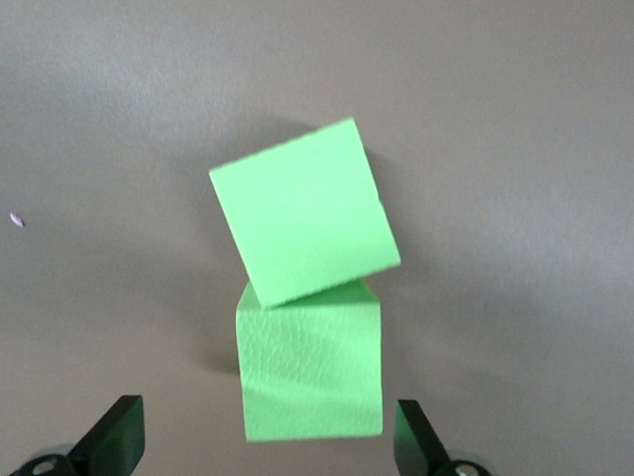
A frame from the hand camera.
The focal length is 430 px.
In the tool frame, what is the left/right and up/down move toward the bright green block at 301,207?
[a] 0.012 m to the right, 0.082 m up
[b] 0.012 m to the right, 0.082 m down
[a]
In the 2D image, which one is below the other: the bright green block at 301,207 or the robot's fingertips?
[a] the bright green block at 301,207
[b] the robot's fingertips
[b]
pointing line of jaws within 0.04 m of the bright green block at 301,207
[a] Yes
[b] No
[b]
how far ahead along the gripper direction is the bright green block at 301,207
0.011 m
